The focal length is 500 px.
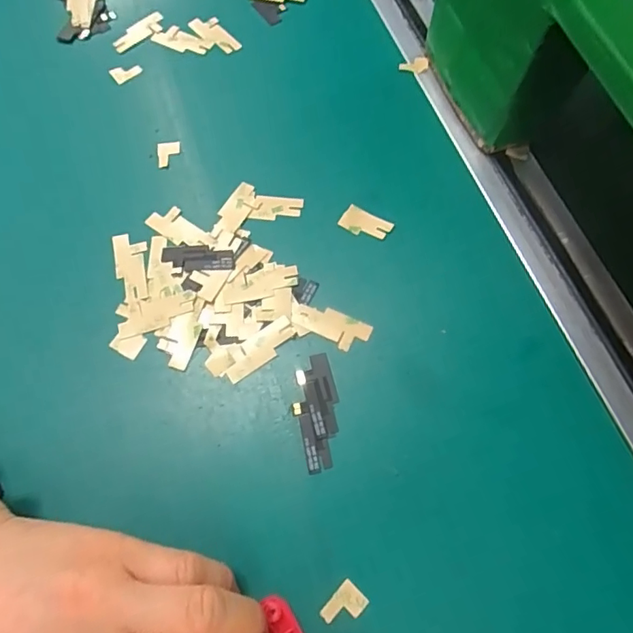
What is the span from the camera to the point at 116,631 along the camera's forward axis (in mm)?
167

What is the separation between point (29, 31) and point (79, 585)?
1.08 m

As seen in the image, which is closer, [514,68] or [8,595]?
[8,595]

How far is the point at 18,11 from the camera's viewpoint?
885mm

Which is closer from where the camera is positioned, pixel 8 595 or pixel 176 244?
pixel 8 595

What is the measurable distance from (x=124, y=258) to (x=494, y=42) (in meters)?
0.22

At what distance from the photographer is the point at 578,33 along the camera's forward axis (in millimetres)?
203

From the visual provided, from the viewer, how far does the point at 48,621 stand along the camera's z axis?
0.541ft

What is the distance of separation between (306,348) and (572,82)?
19.6 cm

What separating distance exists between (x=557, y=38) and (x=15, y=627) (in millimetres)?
311

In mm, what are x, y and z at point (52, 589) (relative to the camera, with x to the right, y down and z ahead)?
(-90, 93, 171)

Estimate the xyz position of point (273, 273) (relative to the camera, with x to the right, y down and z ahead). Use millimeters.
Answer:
(-23, -23, 270)

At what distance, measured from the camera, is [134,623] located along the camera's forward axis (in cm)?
16.9

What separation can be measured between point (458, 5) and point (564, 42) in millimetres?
74

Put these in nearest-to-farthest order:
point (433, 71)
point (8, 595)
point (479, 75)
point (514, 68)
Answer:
point (8, 595)
point (514, 68)
point (479, 75)
point (433, 71)

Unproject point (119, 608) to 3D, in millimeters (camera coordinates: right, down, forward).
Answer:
(-67, 99, 170)

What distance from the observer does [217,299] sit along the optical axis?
26.3 centimetres

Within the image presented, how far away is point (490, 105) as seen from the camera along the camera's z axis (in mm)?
271

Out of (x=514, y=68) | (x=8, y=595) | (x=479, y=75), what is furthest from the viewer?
(x=479, y=75)

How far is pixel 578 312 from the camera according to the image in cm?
26.1

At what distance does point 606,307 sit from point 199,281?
21.4cm

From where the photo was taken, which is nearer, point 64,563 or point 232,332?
point 64,563

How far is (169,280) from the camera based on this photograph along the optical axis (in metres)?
0.27
